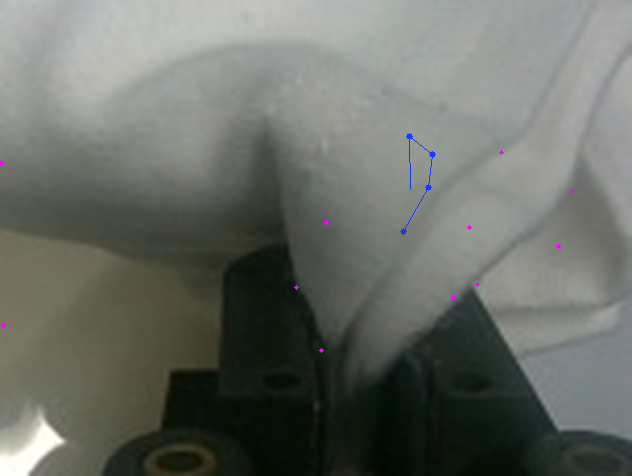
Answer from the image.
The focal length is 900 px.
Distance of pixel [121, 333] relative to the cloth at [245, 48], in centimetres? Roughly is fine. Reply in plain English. distance from the cloth at [245, 48] to pixel [121, 333] is roughly 17 centimeters
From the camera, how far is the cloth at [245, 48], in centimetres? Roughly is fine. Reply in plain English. The estimated depth of the cloth at [245, 48] from the camera is 9 centimeters.
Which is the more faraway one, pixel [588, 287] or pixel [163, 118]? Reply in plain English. Looking at pixel [588, 287] and pixel [163, 118], the one further back is pixel [588, 287].
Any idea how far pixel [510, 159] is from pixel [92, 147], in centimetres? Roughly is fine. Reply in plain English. The vector from pixel [510, 159] to pixel [92, 147] has a length of 4 centimeters.
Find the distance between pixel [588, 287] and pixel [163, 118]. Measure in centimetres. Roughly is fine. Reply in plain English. The real-world distance between pixel [588, 287] and pixel [163, 118] is approximately 6 centimeters.
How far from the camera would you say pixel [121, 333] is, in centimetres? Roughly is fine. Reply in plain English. From where the picture was taken, pixel [121, 333] is about 25 centimeters away.
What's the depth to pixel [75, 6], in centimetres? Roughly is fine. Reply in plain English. Seen from the camera, pixel [75, 6] lies at a depth of 9 centimeters.
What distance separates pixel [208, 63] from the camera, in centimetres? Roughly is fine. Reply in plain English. Along the camera's viewing axis, pixel [208, 63] is 9 centimeters out.
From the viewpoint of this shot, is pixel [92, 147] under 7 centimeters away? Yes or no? No.
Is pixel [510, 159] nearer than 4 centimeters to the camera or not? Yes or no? No.
